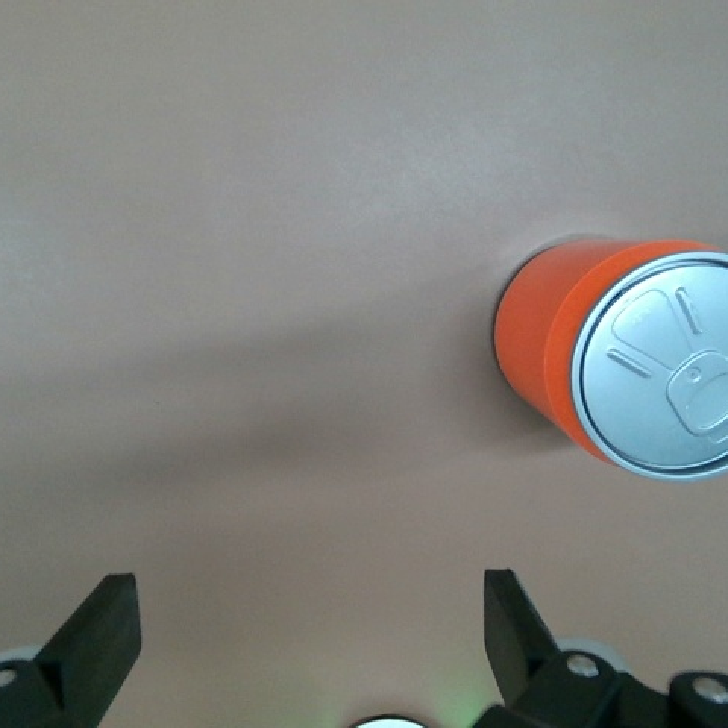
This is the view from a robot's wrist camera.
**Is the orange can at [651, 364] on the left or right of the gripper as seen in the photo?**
right

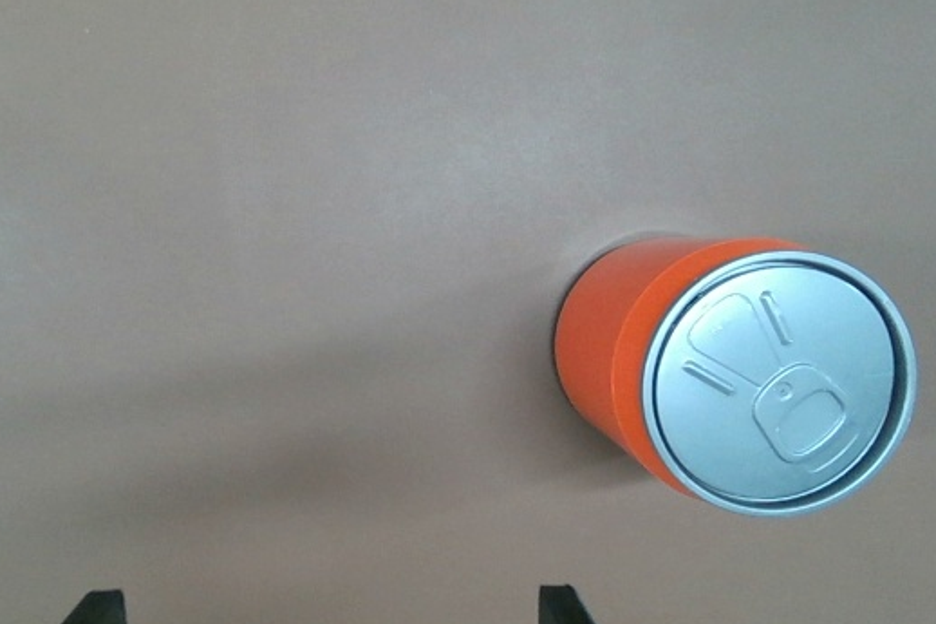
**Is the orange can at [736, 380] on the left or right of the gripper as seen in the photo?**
right

